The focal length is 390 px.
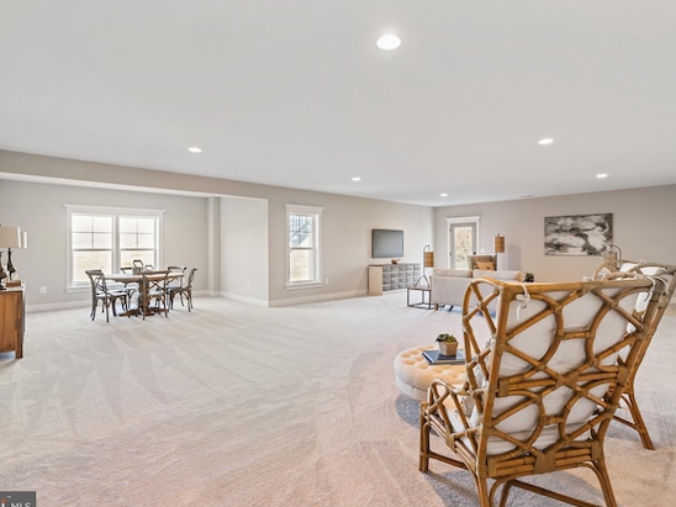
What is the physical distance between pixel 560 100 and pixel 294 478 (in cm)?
355

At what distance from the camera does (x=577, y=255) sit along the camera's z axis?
927 centimetres

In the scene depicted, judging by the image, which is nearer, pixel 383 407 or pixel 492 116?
pixel 383 407

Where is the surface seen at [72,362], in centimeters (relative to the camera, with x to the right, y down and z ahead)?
(-279, 114, 415)

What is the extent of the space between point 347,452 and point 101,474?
1335 millimetres

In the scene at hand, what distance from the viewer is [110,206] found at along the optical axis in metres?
8.11

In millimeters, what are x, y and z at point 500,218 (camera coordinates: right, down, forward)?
(4468, -950, 10647)

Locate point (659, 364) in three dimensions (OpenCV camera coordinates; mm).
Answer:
(3278, 1132, 3906)

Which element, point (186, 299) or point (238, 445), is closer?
point (238, 445)

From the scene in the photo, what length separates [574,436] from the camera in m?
1.57

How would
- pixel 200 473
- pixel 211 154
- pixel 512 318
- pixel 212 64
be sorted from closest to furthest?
pixel 512 318
pixel 200 473
pixel 212 64
pixel 211 154

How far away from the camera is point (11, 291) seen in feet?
14.1

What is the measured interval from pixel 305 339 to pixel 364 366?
1366 mm

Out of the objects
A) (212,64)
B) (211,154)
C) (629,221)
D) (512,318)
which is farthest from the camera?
(629,221)

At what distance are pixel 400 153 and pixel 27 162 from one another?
497 cm

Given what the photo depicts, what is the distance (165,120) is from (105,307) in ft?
14.2

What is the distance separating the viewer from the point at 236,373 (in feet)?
12.4

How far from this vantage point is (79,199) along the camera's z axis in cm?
771

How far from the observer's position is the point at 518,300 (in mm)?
1286

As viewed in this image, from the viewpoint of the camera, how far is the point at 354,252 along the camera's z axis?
9.56 meters

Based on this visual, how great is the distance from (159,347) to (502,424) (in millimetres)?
4283

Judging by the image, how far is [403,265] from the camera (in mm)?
10652

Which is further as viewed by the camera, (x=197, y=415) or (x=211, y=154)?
(x=211, y=154)
